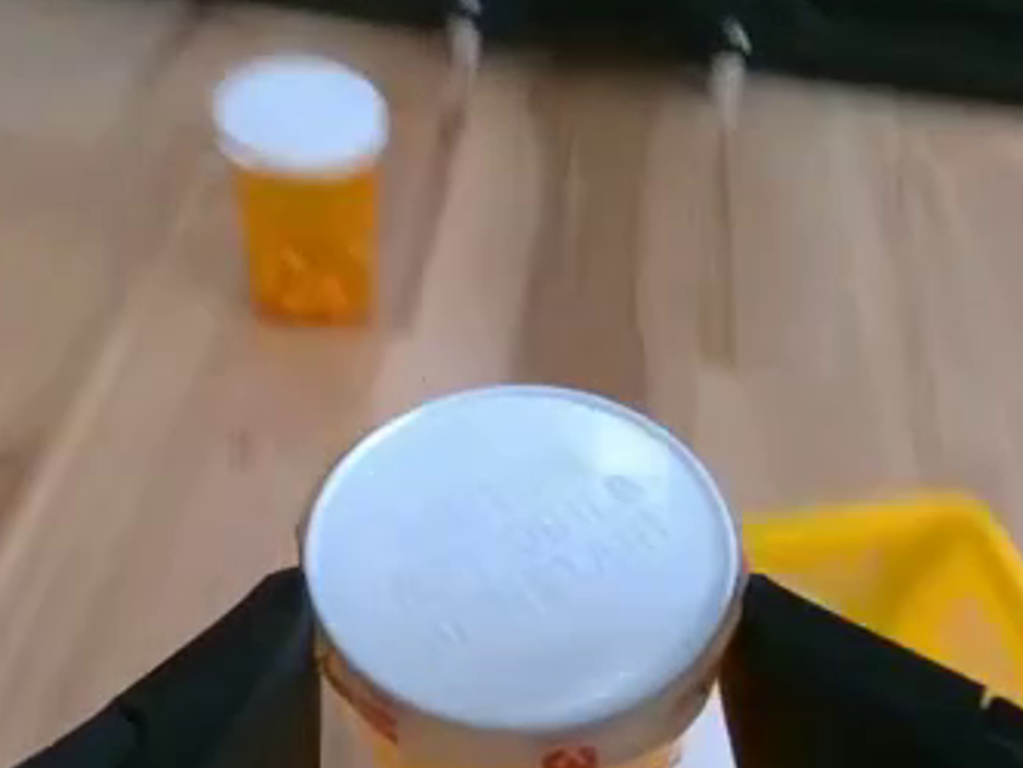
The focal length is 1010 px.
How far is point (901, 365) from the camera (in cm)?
30.7
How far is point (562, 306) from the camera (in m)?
0.32
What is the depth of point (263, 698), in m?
0.08
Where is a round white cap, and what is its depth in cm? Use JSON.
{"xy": [303, 112], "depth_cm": 27.2}
